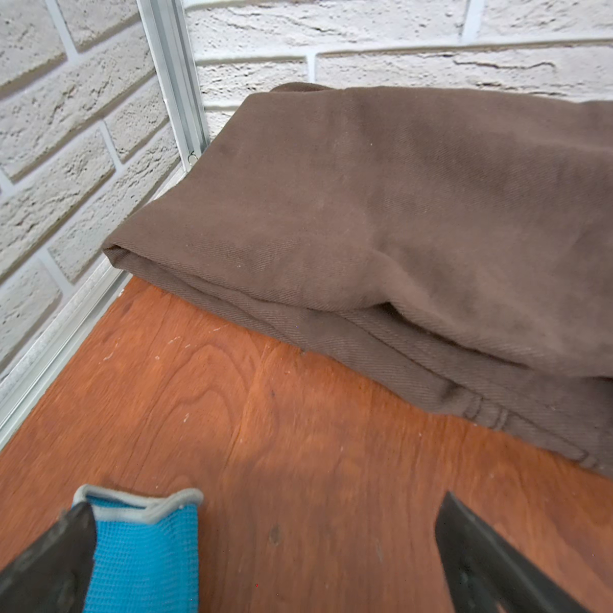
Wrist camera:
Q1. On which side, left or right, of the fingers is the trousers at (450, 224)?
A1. right

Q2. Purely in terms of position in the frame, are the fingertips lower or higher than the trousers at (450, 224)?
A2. lower

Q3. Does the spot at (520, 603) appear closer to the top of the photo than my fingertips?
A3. no

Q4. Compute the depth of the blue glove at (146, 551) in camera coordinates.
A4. 0.139 m

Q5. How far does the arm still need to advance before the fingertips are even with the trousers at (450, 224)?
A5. 0.146 m

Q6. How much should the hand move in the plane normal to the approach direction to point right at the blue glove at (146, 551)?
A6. left 0.050 m and down 0.055 m

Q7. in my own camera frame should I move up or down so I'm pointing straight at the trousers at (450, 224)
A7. up

